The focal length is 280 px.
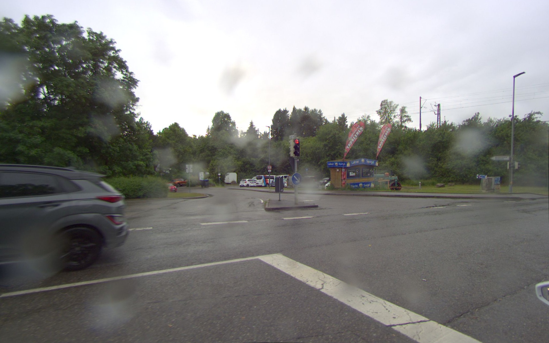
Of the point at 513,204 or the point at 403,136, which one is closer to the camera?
the point at 513,204

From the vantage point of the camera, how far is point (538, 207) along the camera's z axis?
13848mm

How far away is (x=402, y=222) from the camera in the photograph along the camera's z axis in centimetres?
876

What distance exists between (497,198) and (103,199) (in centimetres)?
2249

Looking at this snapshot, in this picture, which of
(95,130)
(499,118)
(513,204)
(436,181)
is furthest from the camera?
(499,118)

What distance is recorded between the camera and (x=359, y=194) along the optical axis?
1971cm

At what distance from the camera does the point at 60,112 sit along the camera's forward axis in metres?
21.2

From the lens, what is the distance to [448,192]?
20.7 meters

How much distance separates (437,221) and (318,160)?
52325 mm

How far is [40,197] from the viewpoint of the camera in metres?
4.01

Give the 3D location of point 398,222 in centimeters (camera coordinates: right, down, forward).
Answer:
(382, 147, 883)

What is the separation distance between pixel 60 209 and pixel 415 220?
917 cm

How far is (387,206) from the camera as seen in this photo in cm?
1350

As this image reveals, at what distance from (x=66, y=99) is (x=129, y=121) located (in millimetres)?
4474

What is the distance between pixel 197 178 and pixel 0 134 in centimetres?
3695

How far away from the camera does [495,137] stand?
4223 centimetres

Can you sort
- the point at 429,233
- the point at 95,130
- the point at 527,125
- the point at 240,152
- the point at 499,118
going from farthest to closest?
1. the point at 240,152
2. the point at 499,118
3. the point at 527,125
4. the point at 95,130
5. the point at 429,233

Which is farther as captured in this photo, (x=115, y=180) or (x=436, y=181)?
(x=436, y=181)

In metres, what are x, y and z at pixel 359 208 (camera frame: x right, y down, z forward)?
(3.67, 1.47, 12.42)

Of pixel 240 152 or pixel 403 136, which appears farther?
pixel 240 152

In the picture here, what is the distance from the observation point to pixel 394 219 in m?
9.37

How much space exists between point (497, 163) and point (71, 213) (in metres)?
48.7

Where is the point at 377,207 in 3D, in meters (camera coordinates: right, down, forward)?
(4.63, 1.48, 12.90)
